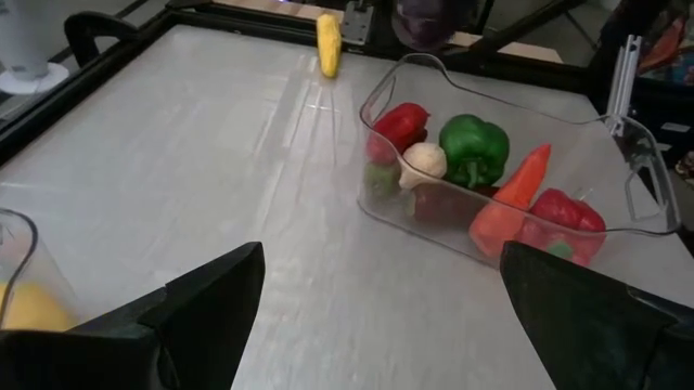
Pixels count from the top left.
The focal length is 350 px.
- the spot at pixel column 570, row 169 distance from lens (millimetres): 455
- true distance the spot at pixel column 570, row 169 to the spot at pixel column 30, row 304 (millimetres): 545
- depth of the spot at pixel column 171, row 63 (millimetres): 512
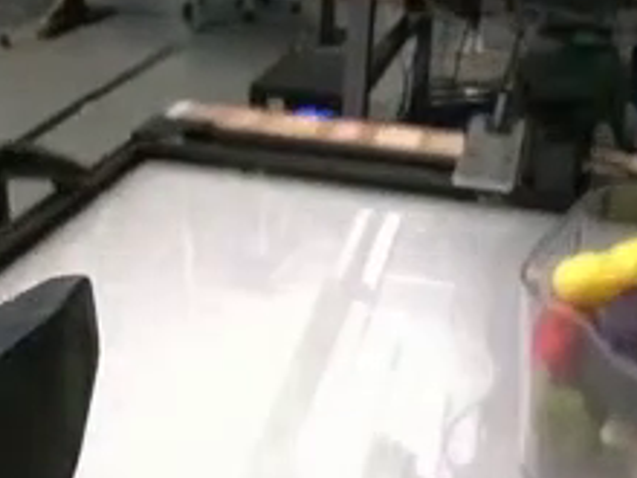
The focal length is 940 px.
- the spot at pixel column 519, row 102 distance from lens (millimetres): 764
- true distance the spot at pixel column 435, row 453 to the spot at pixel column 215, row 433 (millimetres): 114
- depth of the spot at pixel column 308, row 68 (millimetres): 2514
